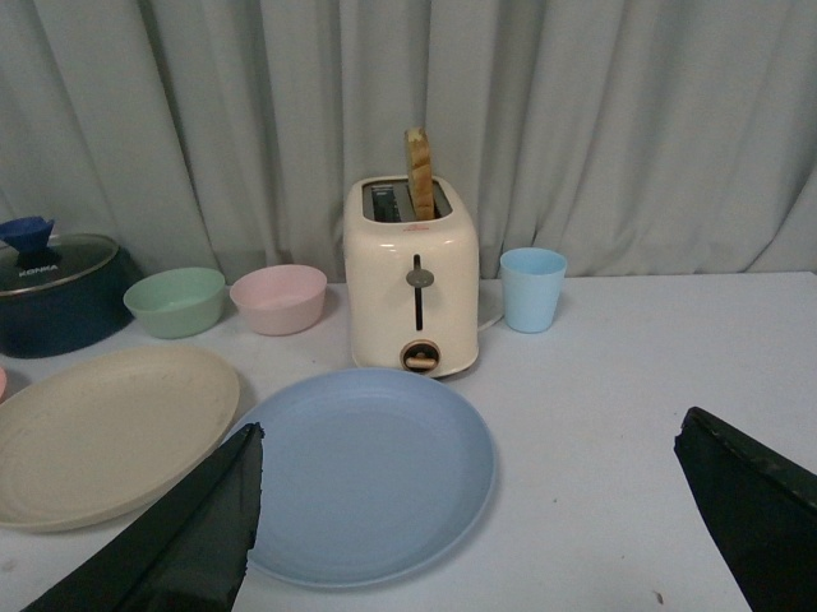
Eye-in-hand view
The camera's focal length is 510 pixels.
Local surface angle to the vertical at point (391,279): 7°
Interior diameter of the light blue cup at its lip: 71mm
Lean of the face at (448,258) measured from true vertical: 15°
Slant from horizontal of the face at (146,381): 4°
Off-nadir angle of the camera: 60°
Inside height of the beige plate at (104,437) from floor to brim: 22mm
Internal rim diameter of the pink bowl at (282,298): 103mm
